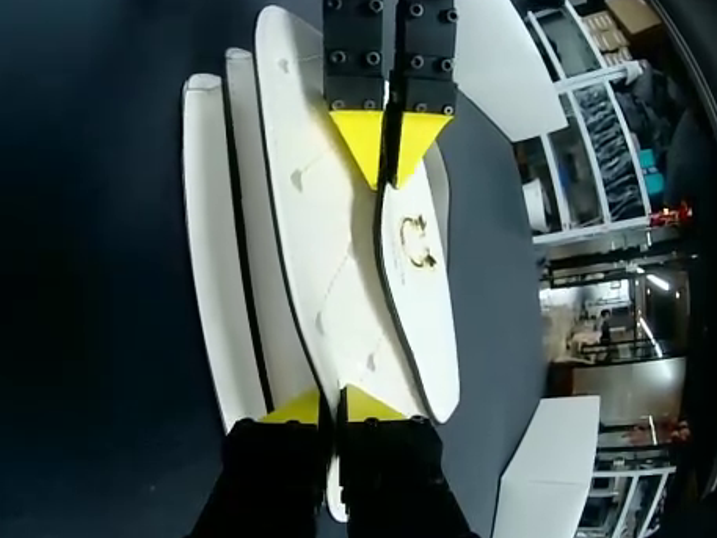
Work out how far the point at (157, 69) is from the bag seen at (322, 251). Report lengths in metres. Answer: 0.122
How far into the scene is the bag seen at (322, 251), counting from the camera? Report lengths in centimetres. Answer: 11.6
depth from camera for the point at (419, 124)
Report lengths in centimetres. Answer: 12.8
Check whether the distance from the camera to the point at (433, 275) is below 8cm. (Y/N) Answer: N.
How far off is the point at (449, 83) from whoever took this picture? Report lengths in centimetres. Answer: 11.8
